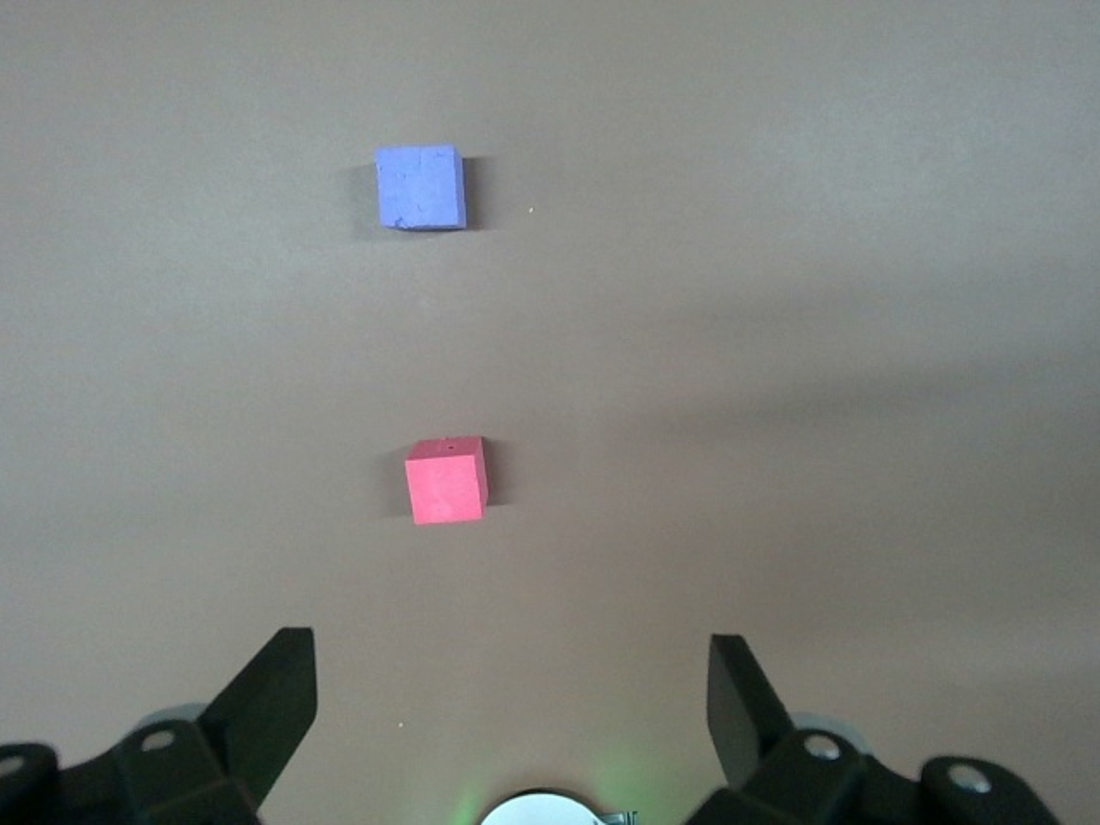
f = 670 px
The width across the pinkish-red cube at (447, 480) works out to 68 millimetres.
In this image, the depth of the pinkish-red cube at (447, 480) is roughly 570 millimetres.
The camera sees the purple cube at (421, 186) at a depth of 513 millimetres.
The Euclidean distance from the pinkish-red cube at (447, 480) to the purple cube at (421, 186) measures 239 millimetres.
